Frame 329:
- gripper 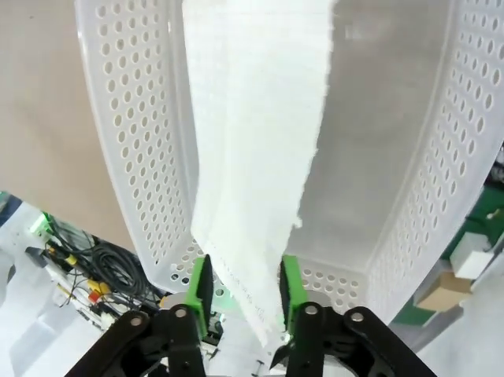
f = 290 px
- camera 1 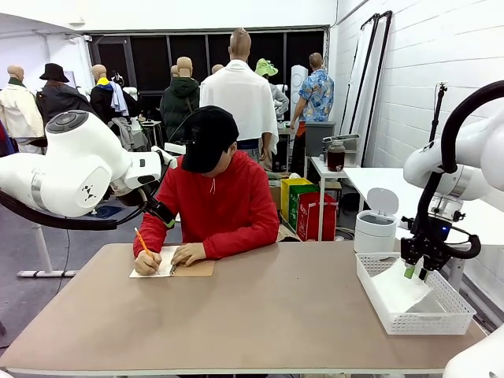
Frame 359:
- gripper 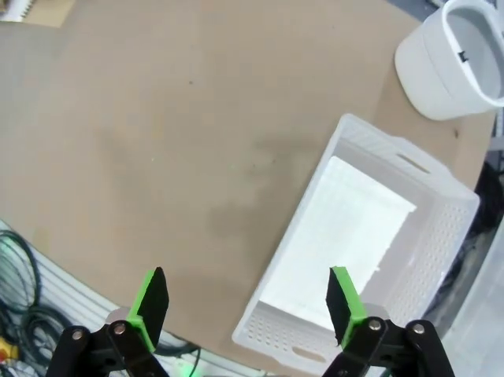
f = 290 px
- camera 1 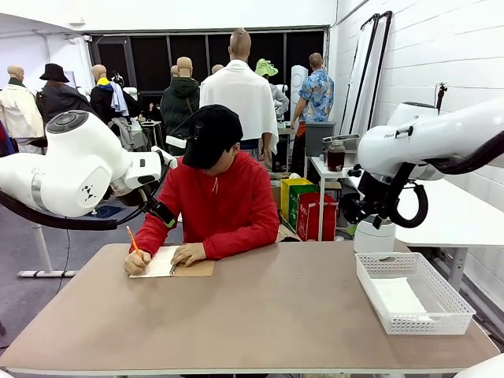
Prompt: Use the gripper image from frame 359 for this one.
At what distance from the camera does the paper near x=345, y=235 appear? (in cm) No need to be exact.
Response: 37 cm

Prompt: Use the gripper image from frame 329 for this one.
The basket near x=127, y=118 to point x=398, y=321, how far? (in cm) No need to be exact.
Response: 185 cm

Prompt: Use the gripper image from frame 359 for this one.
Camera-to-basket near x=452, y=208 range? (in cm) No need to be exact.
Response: 32 cm

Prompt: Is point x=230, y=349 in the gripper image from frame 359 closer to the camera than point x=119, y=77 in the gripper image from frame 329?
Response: no

